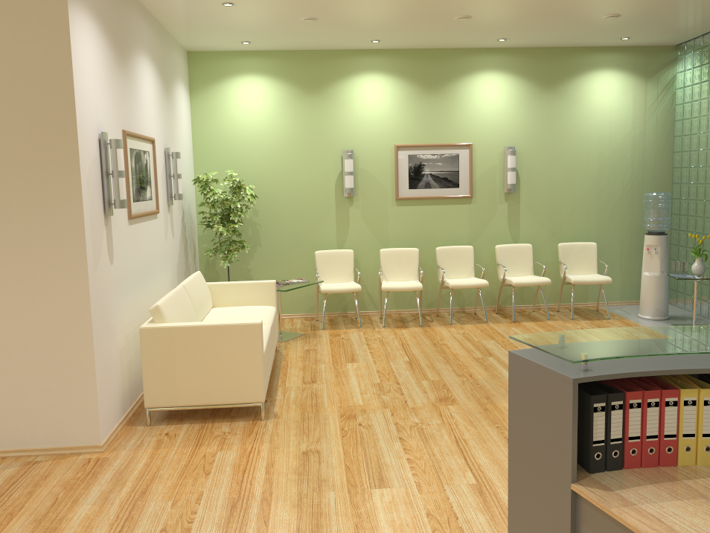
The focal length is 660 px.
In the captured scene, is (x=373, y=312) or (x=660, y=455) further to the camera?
(x=373, y=312)

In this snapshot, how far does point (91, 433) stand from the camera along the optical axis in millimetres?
4378

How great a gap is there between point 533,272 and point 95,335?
593 cm

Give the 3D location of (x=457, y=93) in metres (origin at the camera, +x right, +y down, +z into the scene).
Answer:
(1.29, -2.18, 8.30)

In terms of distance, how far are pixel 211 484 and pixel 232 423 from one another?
3.26 feet

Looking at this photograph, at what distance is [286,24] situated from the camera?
6.79 metres

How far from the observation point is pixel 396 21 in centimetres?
674

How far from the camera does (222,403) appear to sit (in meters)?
4.85

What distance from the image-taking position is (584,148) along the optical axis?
8.50 m

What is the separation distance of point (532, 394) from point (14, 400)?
11.4ft

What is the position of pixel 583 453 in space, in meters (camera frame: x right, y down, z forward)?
(0.81, 0.66, 2.34)

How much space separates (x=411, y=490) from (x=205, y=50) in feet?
20.2

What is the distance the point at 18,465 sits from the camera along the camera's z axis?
4212 mm

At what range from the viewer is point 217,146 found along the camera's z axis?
8185 millimetres

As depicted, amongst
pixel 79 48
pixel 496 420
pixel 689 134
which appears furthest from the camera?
pixel 689 134

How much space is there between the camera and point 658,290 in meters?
7.82

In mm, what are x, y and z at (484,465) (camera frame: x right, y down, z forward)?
(792, 1214, 4032)

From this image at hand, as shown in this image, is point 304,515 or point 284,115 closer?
point 304,515

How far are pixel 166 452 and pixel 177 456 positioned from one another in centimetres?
11

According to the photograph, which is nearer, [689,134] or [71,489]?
[71,489]

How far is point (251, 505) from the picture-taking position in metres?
3.62

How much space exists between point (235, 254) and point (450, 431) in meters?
3.88

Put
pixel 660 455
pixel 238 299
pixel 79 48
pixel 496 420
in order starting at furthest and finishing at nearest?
pixel 238 299 > pixel 496 420 > pixel 79 48 > pixel 660 455
